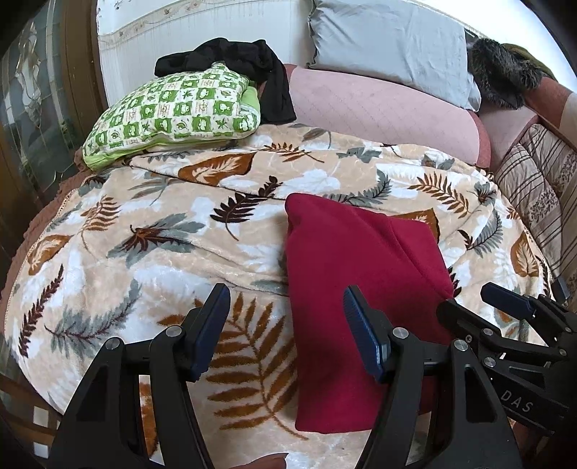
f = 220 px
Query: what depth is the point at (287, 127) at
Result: roughly 531 millimetres
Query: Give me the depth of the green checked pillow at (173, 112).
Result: roughly 400 millimetres
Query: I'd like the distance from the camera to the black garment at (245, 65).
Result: roughly 480 millimetres
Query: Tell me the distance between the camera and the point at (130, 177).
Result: roughly 432 millimetres
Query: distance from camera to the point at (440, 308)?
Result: roughly 118 millimetres
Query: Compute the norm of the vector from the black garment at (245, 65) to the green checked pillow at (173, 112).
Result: roughly 256 millimetres
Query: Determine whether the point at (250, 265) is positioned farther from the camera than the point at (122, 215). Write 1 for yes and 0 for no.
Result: 0
